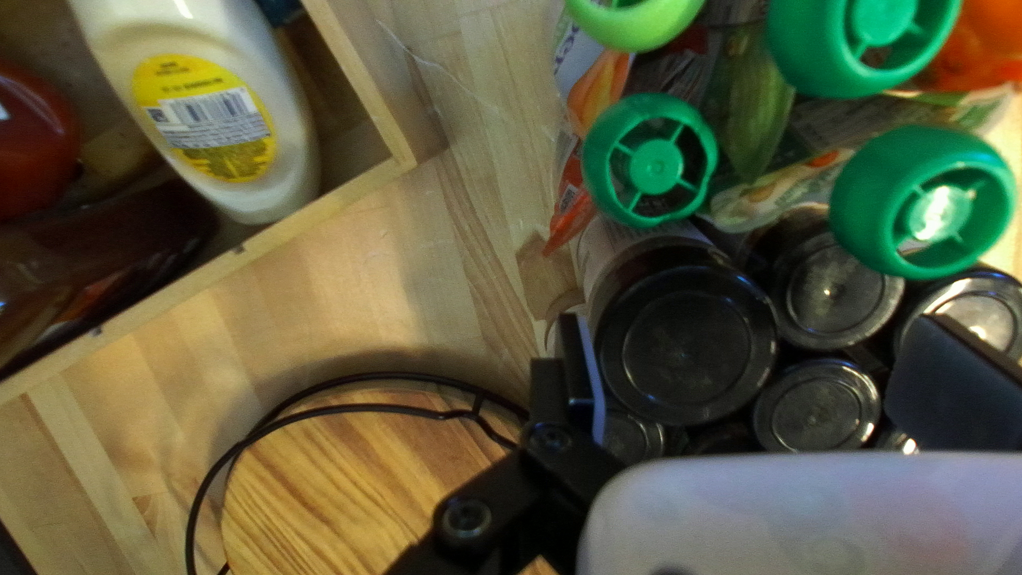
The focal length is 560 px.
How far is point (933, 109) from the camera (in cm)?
12.9
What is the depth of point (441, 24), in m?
0.254
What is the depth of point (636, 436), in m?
0.195
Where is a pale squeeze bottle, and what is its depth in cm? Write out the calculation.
Pixel: (229, 118)
Edges: (142, 128), (278, 48)
Span in the image = √((278 - 142)² + (128 - 48)²) = 158 px
True span ≈ 6.2 cm
Distance from the camera = focal length × true span / span in the image = 560 × 6.2 / 158 = 22.0 cm
